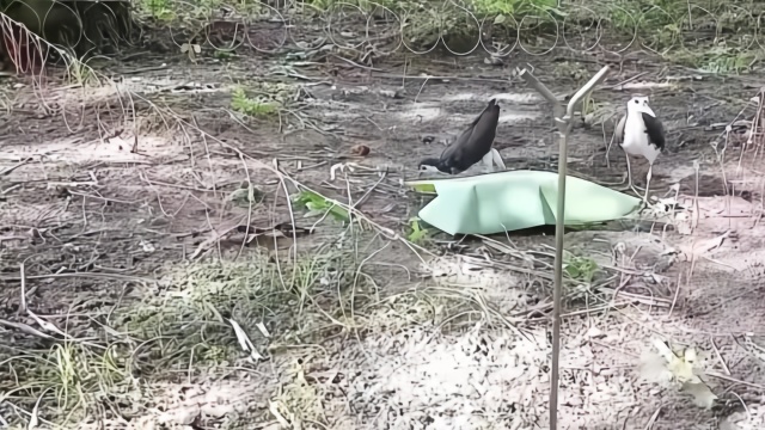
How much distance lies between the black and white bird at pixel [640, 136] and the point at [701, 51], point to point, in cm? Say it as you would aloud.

Ninety-nine centimetres

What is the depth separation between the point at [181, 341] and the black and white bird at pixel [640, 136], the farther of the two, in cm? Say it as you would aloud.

Forty-seven centimetres

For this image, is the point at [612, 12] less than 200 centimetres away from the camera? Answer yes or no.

No

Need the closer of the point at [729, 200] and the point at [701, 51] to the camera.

The point at [729, 200]

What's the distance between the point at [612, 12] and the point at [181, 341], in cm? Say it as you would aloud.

Two hundred centimetres

